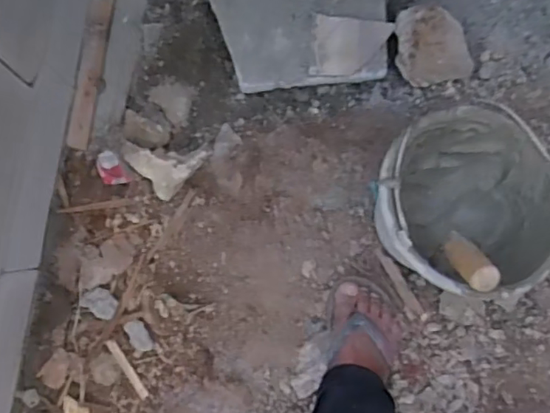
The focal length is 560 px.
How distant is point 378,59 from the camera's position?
95.6cm

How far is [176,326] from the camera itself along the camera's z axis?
3.298 feet

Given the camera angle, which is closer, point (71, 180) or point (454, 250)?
point (454, 250)

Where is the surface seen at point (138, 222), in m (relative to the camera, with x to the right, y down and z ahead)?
(-0.261, 0.030, 1.050)

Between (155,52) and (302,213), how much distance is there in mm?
442

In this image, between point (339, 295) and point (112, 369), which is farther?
point (112, 369)

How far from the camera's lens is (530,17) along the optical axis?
93.9 centimetres

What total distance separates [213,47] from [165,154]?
215 millimetres

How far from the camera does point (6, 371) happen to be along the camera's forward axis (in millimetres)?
919

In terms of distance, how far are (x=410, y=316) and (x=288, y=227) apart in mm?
228

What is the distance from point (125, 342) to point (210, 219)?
0.283m

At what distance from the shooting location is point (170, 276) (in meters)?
1.033

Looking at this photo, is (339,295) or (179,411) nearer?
(339,295)

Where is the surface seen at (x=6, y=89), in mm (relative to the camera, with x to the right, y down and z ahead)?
(-358, -156, 722)

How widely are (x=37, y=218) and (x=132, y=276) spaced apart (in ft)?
0.666

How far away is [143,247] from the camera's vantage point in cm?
103.0

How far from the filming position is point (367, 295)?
831mm

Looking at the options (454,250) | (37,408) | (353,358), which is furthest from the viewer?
(37,408)

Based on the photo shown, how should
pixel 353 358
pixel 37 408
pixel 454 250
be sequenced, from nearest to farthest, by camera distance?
pixel 454 250 < pixel 353 358 < pixel 37 408

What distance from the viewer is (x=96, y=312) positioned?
102.0 cm

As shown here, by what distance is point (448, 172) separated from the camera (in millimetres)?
853

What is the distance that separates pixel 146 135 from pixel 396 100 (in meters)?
0.447

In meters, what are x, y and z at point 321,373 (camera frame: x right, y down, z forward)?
(0.068, 0.252, 0.853)
